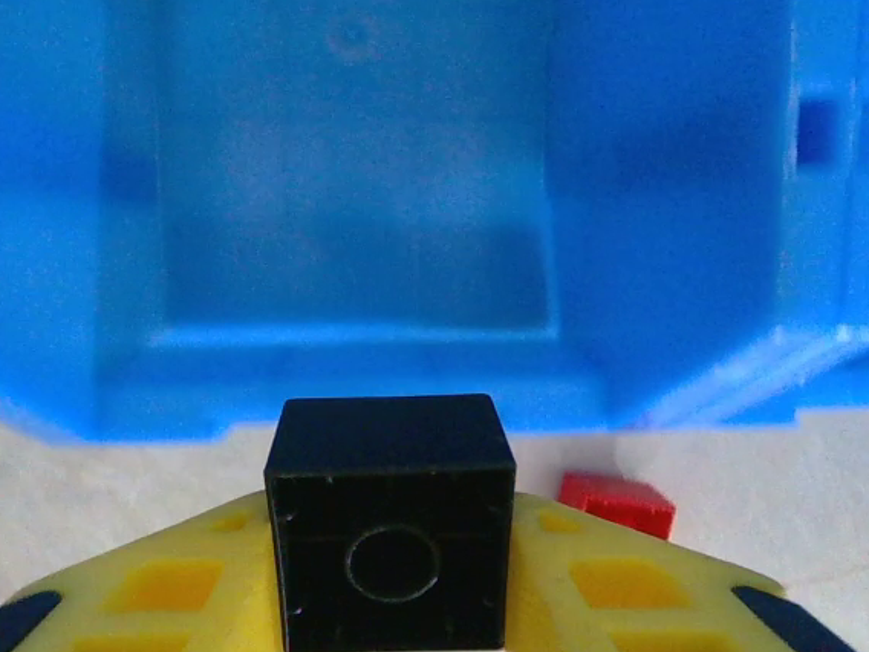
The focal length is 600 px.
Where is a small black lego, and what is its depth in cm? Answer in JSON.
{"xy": [389, 519], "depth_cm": 7.8}
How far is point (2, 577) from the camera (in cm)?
20.6
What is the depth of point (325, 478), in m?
0.076
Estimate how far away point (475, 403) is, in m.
0.090
